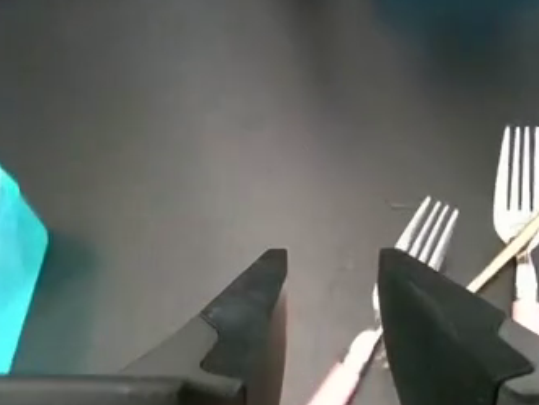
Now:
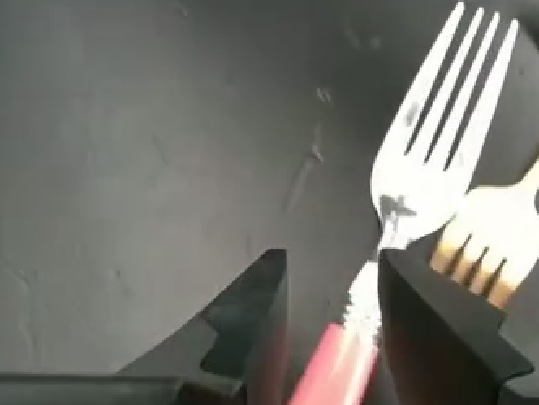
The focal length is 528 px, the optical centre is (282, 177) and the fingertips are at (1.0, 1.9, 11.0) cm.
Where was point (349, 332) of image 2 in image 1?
[348, 370]
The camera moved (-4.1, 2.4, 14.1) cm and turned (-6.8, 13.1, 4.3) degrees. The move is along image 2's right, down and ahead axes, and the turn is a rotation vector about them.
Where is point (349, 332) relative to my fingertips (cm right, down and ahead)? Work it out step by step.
Same point in image 1: (348, 370)
Lens distortion: small
With the camera's turn undone = (348, 370) rotated by (6.8, -13.1, -4.3) degrees = (238, 300)
Parallax in x = 238 − 349 = -111 px
Pixels from centre = 238 − 282 = -44 px
Depth = (focal length × move right − pixels from centre × move ahead) ÷ parallax = (528 × (-4.1) − (-44) × 14.1) ÷ (-111) = (-2164.8 − (-620.4)) ÷ (-111) = -1544.4 ÷ (-111) = 13.9 cm
Right of the camera = (x − centre x) × depth ÷ focal length = (349 − 282) × 13.9 ÷ 528 = 1.8 cm
Down from the camera = (y − centre y) × depth ÷ focal length = (332 − 177) × 13.9 ÷ 528 = 4.1 cm
From the fingertips = (right, down, depth) − fingertips = (1.8, 4.1, 13.9) − (1.0, 1.9, 11.0) = (0.8, 2.2, 2.9) cm
Would closing now pinch that exact spot? no
